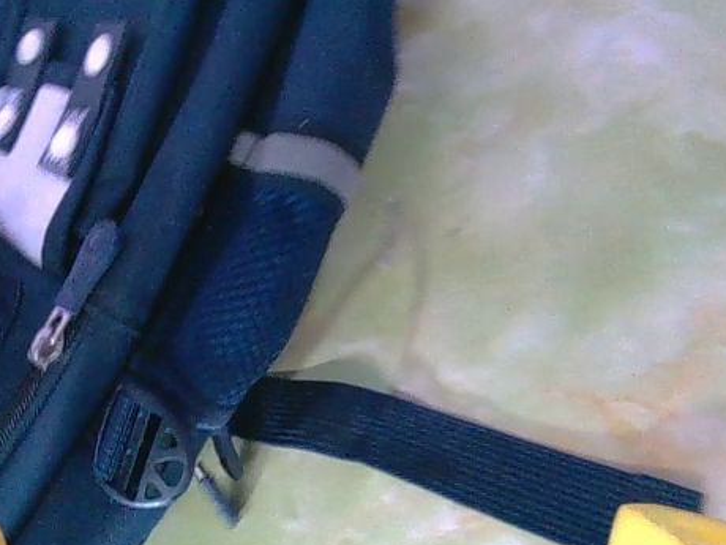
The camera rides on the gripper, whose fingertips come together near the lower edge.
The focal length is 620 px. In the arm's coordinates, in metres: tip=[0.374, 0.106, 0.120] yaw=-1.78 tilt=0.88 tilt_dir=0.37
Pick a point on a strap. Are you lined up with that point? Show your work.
Strap: at (464, 460)
Spot straight below the gripper: (506, 504)
Error right in the picture: about -0.012 m
Error up in the picture: about 0.012 m
Picture right, in the arm's axes = (cos(yaw), sin(yaw)) = (cos(-1.78), sin(-1.78)) = (-0.208, -0.978)
Picture up, in the arm's axes = (-sin(yaw), cos(yaw)) = (0.978, -0.208)
Move = error right * picture right + error up * picture up = -0.012 * (-0.208, -0.978) + 0.012 * (0.978, -0.208) = (0.014, 0.009) m
Goal = tip + move = (0.374, 0.106) + (0.014, 0.009) = (0.388, 0.115) m
Length of the move = sqrt(0.014^2 + 0.009^2) = 0.017 m
Lined up (within 0.02 m)? 0.017 < 0.02, so yes
